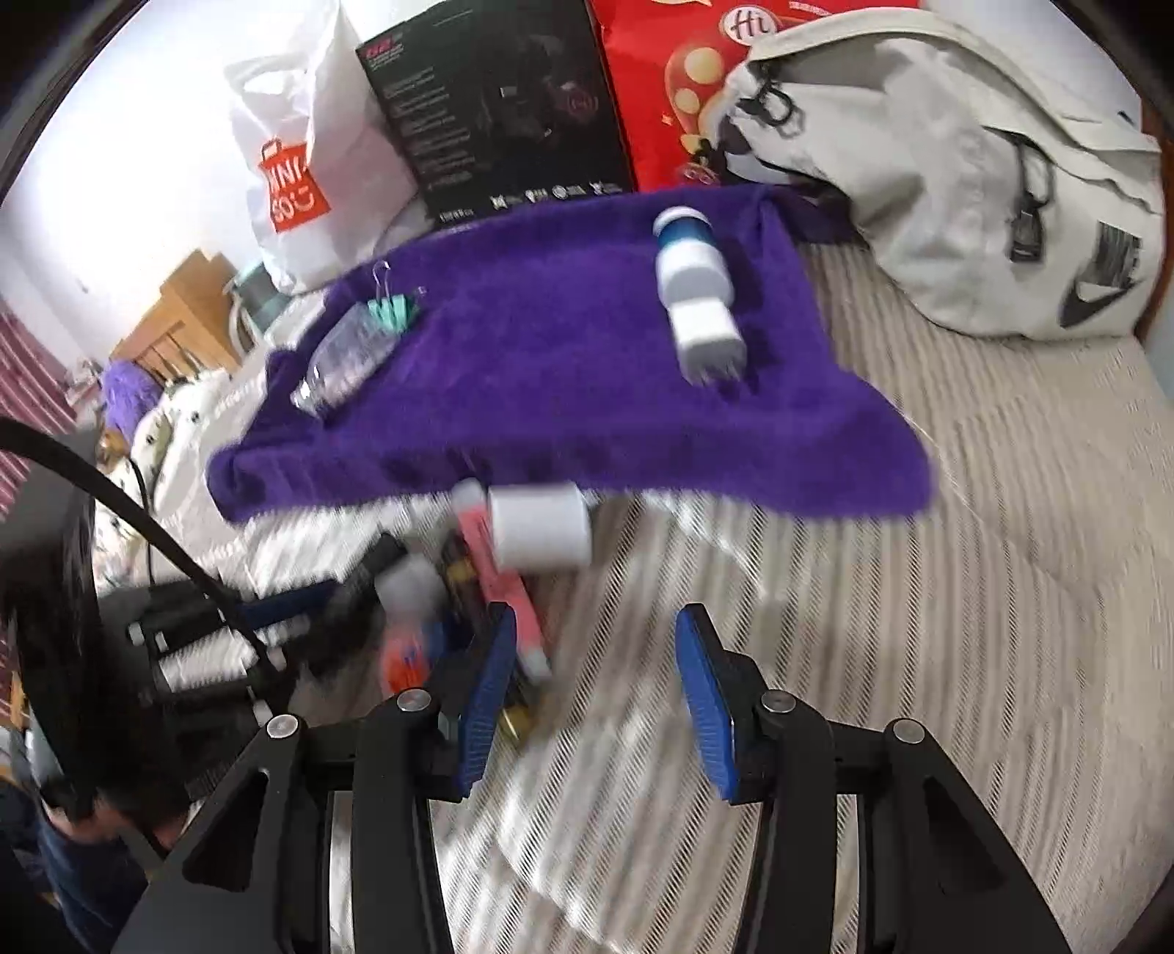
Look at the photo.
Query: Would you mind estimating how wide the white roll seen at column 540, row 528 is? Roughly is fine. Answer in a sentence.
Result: My estimate is 3 cm.
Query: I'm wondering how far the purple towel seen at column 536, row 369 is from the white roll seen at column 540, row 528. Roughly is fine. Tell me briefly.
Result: Close to 11 cm.
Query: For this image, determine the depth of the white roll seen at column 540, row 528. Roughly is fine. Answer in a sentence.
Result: It's 15 cm away.
